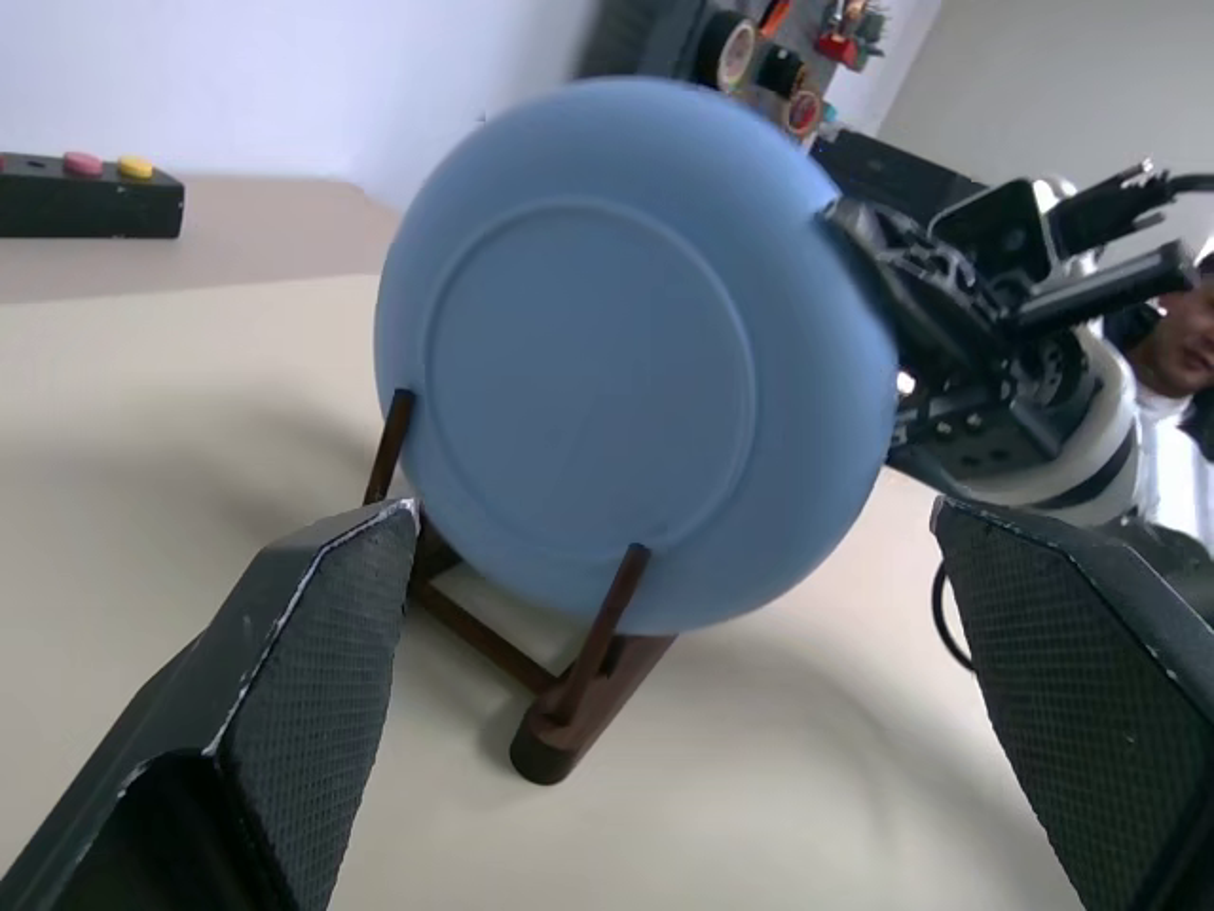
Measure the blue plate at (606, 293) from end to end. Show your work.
True size ≈ 17.7 cm
Endpoints: (535, 103), (727, 617)
Apparent size = √((727 - 535)² + (617 - 103)²) = 549 px
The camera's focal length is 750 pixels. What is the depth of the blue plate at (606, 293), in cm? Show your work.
Depth = focal length · true size / apparent size = 750 · 17.7 / 549 = 24.2 cm
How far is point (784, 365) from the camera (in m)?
0.215
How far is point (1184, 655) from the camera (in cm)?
6.2
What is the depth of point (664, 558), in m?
0.250
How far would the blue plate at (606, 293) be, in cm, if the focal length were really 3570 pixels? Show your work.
Depth = focal length · true size / apparent size = 3570 · 17.7 / 549 = 115.1 cm
